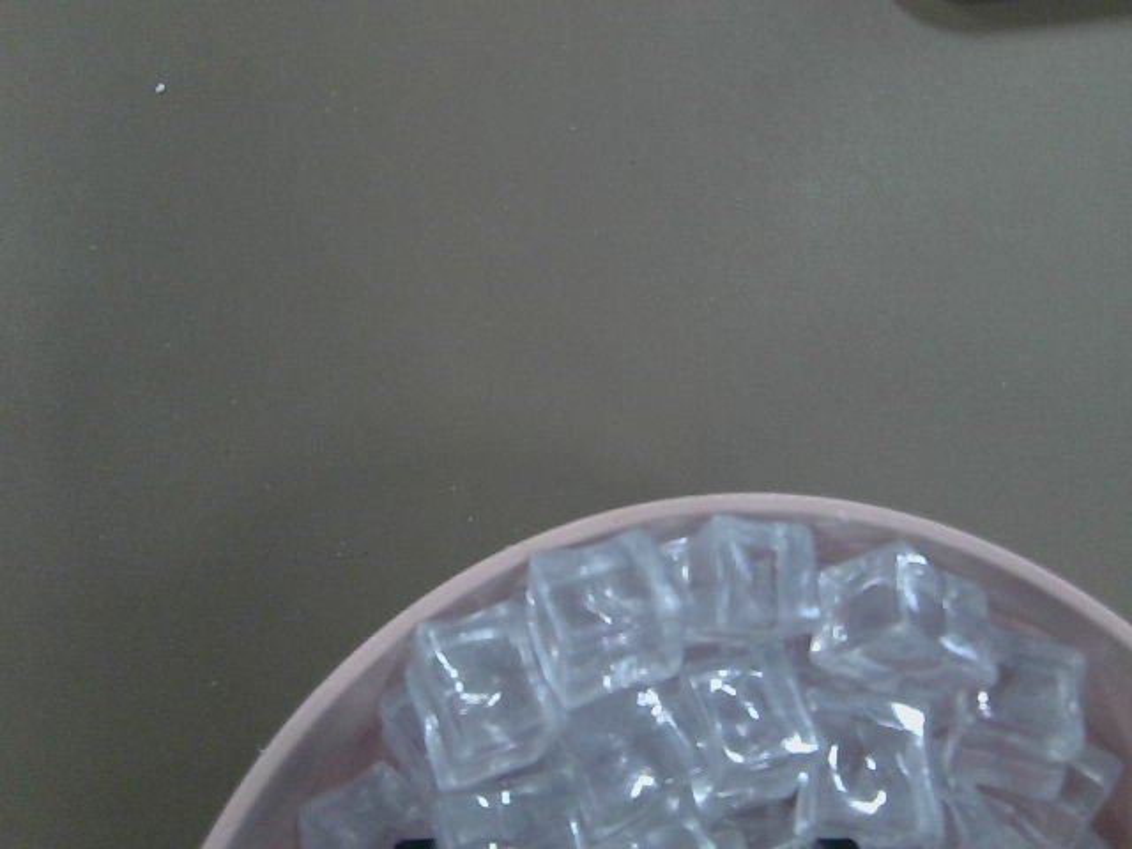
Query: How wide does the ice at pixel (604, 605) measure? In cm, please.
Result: 2.6
